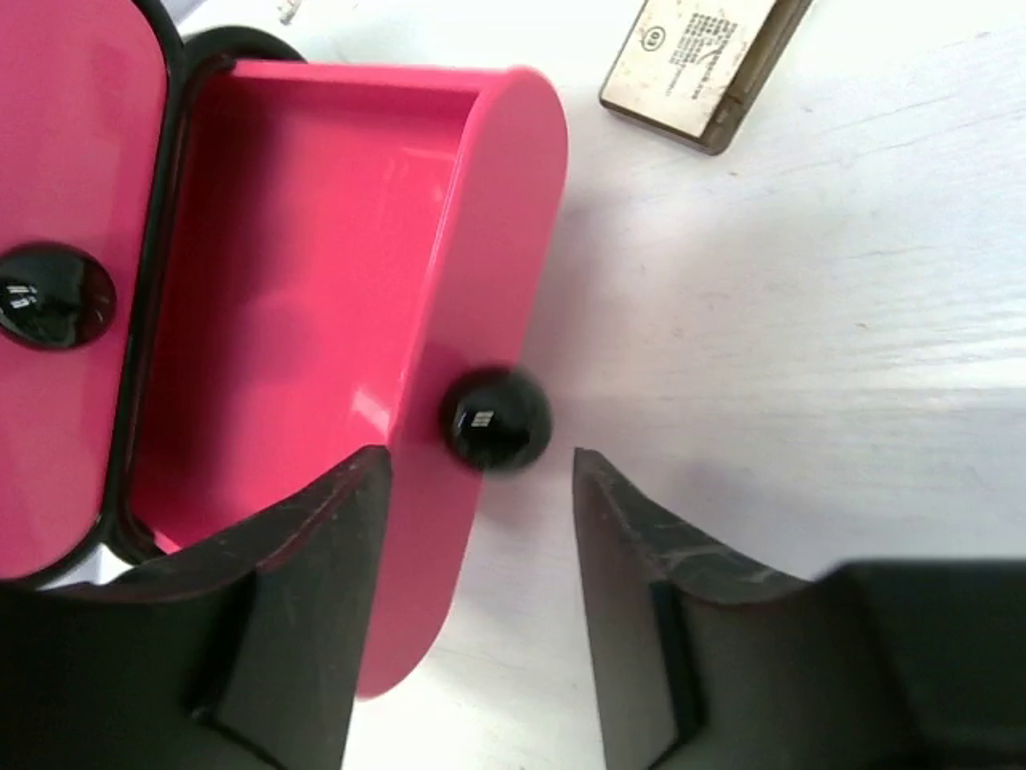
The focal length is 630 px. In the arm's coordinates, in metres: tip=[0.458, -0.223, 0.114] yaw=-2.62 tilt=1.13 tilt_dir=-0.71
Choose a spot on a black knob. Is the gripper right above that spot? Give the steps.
Black knob: at (47, 292)
Spot straight below the gripper: (496, 462)
Error right in the picture ≈ -0.102 m
Error up in the picture ≈ 0.045 m
Picture right, in the arm's axes = (cos(yaw), sin(yaw)) = (cos(-2.62), sin(-2.62)) = (-0.867, -0.498)
Picture up, in the arm's axes = (-sin(yaw), cos(yaw)) = (0.498, -0.867)
Move = error right × picture right + error up × picture up = -0.102 × (-0.867, -0.498) + 0.045 × (0.498, -0.867) = (0.111, 0.012) m
New position = tip + move = (0.458, -0.223) + (0.111, 0.012) = (0.569, -0.211) m
Distance to move = √(0.111² + 0.012²) = 0.112 m
Lined up (within 0.02 m)? 0.112 ≥ 0.02, so no
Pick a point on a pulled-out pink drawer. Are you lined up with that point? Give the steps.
Pulled-out pink drawer: at (323, 241)
Spot straight below the gripper: (496, 462)
Error right in the picture ≈ -0.086 m
Error up in the picture ≈ 0.079 m
Picture right, in the arm's axes = (cos(yaw), sin(yaw)) = (cos(-2.62), sin(-2.62)) = (-0.867, -0.498)
Picture up, in the arm's axes = (-sin(yaw), cos(yaw)) = (0.498, -0.867)
Move = error right × picture right + error up × picture up = -0.086 × (-0.867, -0.498) + 0.079 × (0.498, -0.867) = (0.114, -0.026) m
New position = tip + move = (0.458, -0.223) + (0.114, -0.026) = (0.572, -0.249) m
Distance to move = √(0.114² + (-0.026)²) = 0.117 m
Lined up (within 0.02 m)? 0.117 ≥ 0.02, so no
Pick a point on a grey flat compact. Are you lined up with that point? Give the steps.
Grey flat compact: at (706, 63)
Spot straight below the gripper: (496, 462)
Error right in the picture ≈ 0.036 m
Error up in the picture ≈ 0.131 m
Picture right, in the arm's axes = (cos(yaw), sin(yaw)) = (cos(-2.62), sin(-2.62)) = (-0.867, -0.498)
Picture up, in the arm's axes = (-sin(yaw), cos(yaw)) = (0.498, -0.867)
Move = error right × picture right + error up × picture up = 0.036 × (-0.867, -0.498) + 0.131 × (0.498, -0.867) = (0.034, -0.132) m
New position = tip + move = (0.458, -0.223) + (0.034, -0.132) = (0.492, -0.355) m
Distance to move = √(0.034² + (-0.132)²) = 0.136 m
Lined up (within 0.02 m)? 0.136 ≥ 0.02, so no
